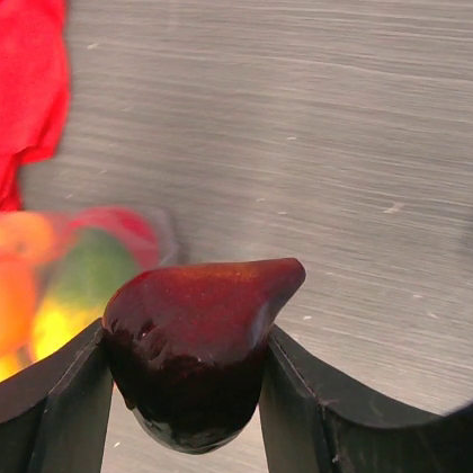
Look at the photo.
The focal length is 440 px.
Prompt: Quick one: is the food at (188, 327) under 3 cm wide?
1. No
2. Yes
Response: 1. No

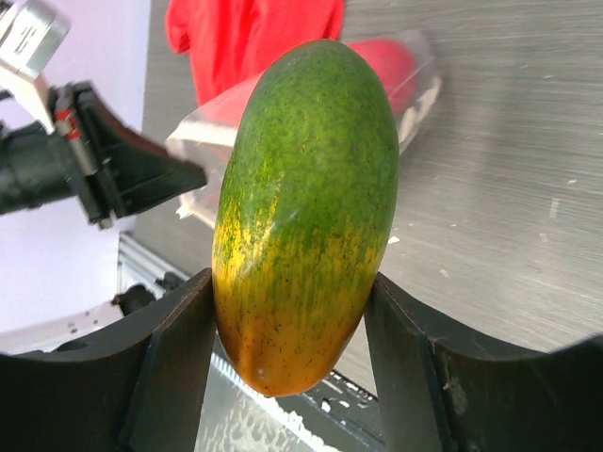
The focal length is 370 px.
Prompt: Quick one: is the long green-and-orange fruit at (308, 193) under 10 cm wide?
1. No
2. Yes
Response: 2. Yes

